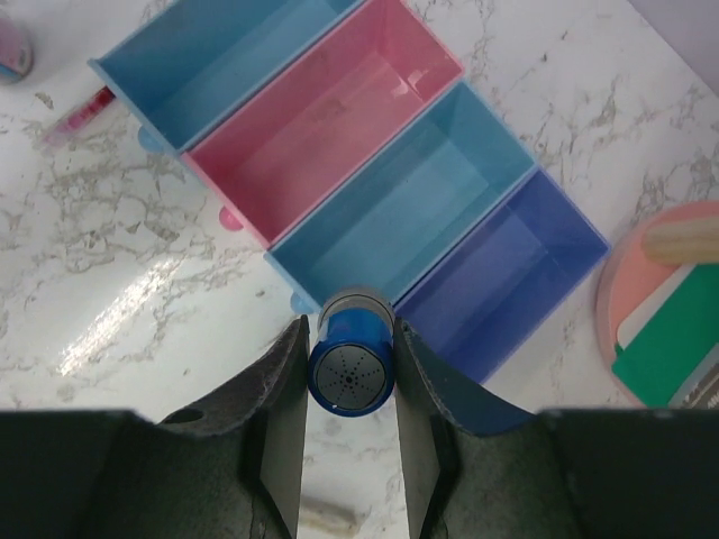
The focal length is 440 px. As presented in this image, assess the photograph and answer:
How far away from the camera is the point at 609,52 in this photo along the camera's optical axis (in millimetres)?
362

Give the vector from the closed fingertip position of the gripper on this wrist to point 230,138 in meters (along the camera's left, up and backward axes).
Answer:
(0.079, 0.104, -0.129)

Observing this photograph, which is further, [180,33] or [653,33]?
[653,33]

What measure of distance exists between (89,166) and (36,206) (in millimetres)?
47

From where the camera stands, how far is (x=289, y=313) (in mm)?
331

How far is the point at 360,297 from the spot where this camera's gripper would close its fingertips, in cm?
1.7

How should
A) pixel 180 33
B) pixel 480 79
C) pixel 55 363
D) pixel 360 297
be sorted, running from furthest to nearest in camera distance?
pixel 480 79
pixel 55 363
pixel 180 33
pixel 360 297

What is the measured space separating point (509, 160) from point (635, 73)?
0.565ft

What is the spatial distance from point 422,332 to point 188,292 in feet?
0.586

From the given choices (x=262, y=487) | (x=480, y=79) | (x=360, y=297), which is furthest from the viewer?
(x=480, y=79)

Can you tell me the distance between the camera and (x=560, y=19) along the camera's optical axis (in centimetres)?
35.9

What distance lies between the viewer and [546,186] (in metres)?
0.283

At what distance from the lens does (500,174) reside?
0.319m

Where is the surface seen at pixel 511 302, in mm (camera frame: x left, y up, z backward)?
(-116, -24, -328)

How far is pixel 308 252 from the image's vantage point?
12.99 inches

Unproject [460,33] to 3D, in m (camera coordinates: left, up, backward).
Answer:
(-0.082, 0.190, -0.350)

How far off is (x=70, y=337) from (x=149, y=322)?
0.187 ft

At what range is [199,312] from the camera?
0.324m

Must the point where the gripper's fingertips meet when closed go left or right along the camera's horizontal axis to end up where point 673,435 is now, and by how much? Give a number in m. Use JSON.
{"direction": "right", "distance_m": 0.026}

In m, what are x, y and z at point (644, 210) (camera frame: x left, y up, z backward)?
(-0.238, 0.050, -0.362)

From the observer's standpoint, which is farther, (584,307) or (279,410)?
(584,307)

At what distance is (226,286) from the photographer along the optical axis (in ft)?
1.072

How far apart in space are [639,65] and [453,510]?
43.0 centimetres

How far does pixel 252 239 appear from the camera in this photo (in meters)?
0.329

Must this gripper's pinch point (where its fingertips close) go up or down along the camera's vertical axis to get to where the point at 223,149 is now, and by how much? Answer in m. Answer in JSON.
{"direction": "up", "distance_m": 0.099}

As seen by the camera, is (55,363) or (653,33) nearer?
(55,363)

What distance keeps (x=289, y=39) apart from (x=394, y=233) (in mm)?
168
